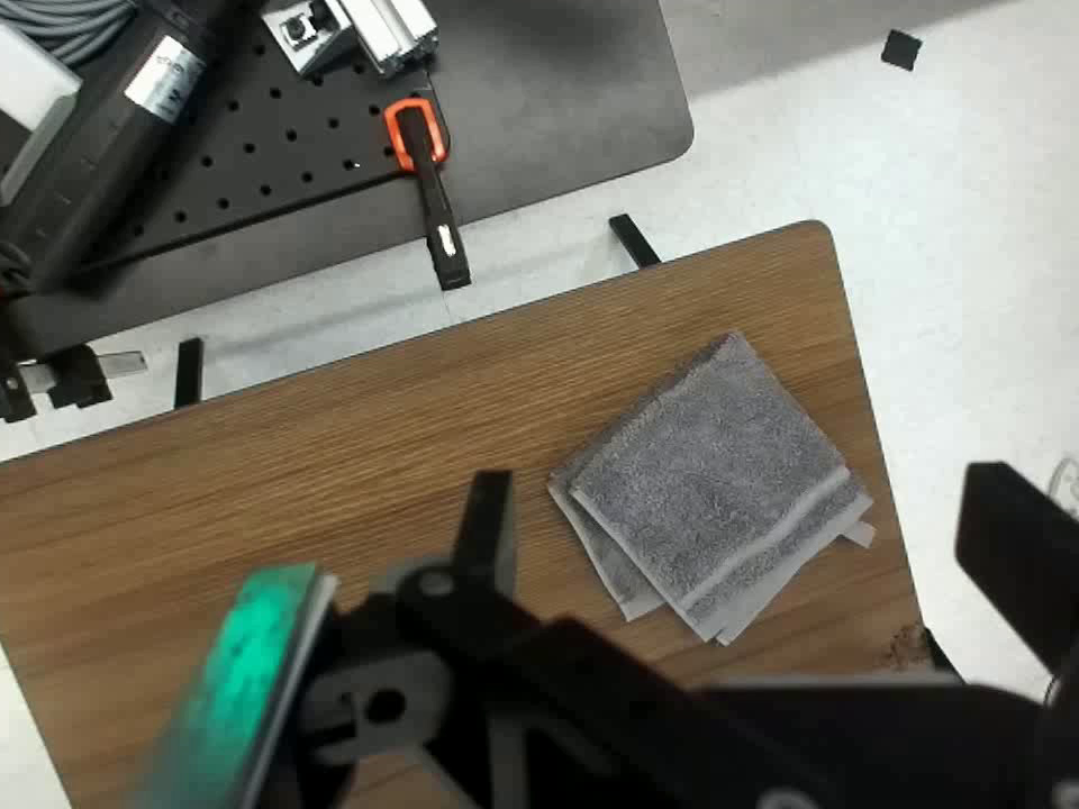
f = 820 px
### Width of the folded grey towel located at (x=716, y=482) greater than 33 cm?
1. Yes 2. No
2

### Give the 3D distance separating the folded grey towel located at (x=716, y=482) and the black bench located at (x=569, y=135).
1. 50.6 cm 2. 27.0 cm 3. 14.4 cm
2

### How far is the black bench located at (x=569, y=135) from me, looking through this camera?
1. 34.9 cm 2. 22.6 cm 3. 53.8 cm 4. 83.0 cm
3

